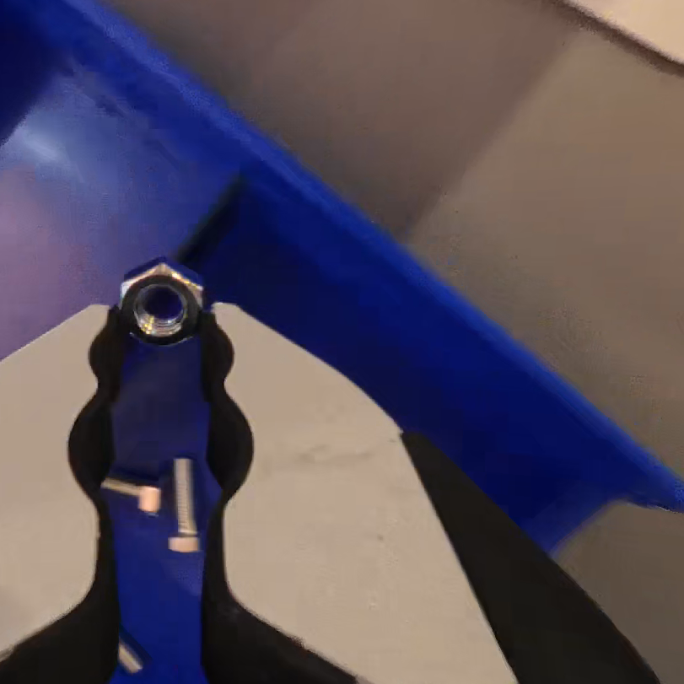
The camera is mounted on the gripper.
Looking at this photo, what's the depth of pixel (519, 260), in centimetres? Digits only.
27.8
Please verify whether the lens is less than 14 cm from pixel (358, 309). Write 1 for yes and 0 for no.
0
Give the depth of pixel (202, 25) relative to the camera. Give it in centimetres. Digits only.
26.0
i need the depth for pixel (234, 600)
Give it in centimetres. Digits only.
6.9
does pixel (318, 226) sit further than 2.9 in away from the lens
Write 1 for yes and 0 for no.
1
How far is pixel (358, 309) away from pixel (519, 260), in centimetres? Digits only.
6.2
